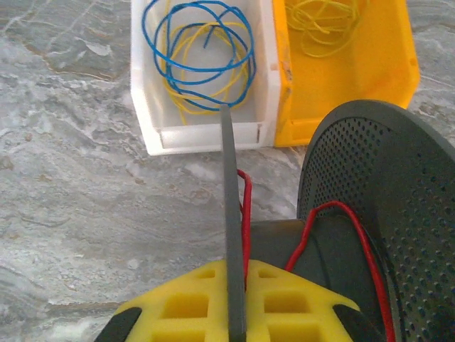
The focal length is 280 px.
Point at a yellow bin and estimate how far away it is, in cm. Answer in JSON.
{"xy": [375, 67], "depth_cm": 28.5}
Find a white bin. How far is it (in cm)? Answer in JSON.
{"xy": [166, 135], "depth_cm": 25.5}
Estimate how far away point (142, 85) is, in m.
0.224
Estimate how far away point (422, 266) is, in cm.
9.1
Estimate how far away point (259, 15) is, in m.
0.245
